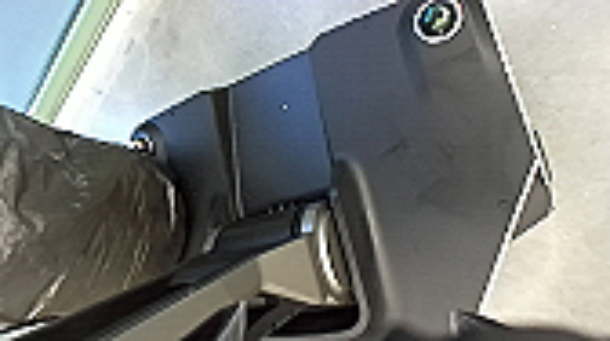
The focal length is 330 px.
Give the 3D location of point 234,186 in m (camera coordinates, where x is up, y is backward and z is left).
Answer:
(-0.028, -0.551, 0.117)

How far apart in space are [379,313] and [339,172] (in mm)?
182

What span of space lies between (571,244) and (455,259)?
0.362 metres

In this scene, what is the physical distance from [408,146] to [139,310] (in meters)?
0.338

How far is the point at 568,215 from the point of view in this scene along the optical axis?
591 millimetres

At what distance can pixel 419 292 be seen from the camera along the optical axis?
388mm

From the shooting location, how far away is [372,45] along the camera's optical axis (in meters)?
0.446

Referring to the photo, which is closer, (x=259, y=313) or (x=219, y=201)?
(x=259, y=313)

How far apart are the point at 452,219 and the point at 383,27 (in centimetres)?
26.6

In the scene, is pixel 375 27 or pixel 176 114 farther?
pixel 176 114

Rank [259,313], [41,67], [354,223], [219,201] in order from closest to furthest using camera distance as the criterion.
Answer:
[259,313], [354,223], [219,201], [41,67]

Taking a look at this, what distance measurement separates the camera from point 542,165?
36.5cm

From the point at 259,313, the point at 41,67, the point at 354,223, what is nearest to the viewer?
the point at 259,313

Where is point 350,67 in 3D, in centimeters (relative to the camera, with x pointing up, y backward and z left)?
(14.4, -45.9, -6.5)

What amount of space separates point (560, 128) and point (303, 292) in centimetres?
58.2

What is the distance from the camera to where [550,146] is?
605 millimetres

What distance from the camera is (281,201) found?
1.728 ft

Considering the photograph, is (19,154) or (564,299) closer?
(19,154)

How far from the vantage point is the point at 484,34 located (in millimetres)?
394

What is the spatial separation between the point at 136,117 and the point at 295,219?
30.38 inches

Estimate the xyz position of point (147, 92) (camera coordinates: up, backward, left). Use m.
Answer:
(0.220, -0.928, 0.443)

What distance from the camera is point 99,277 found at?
41.2cm

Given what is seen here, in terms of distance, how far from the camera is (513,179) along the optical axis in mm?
381
